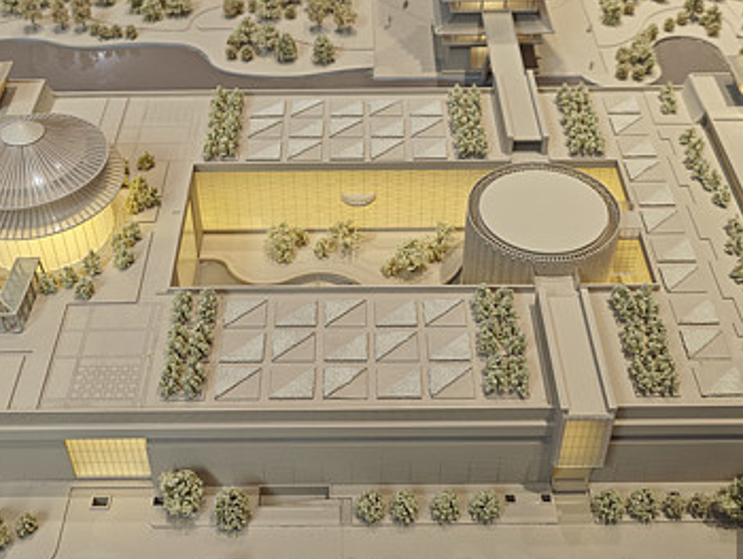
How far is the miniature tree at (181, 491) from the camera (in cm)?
91.9
